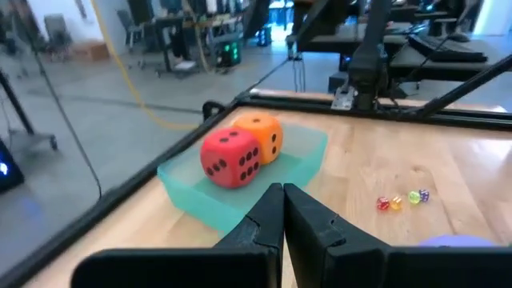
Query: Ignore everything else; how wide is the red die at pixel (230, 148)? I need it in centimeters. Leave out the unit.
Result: 10.3
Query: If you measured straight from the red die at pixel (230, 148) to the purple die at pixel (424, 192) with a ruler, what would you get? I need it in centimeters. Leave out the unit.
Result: 31.5
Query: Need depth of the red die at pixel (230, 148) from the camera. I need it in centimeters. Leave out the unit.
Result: 41.4
